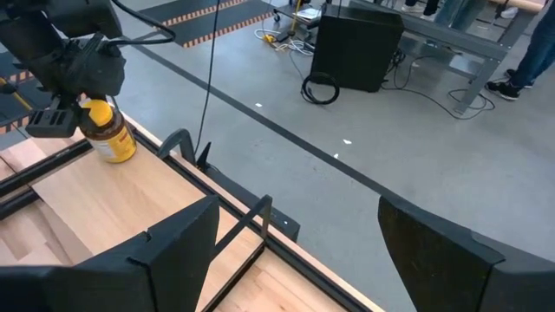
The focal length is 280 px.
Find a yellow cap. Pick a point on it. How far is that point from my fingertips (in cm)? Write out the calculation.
Where the fingertips would meet: pixel (302, 205), depth ≈ 10.9 cm
Yellow cap: pixel (101, 113), depth ≈ 48.3 cm
Forward = object depth − fingertip depth = 48.3 − 10.9 = 37.4 cm
Right of the fingertips ≈ -30.9 cm
Down from the fingertips ≈ -9.2 cm
Total distance = √(forward² + right² + down²) = √(37.4² + (-30.9)² + (-9.2)²) = 49.4 cm
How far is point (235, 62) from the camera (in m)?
2.594
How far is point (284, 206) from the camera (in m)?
1.606
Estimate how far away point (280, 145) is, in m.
1.928
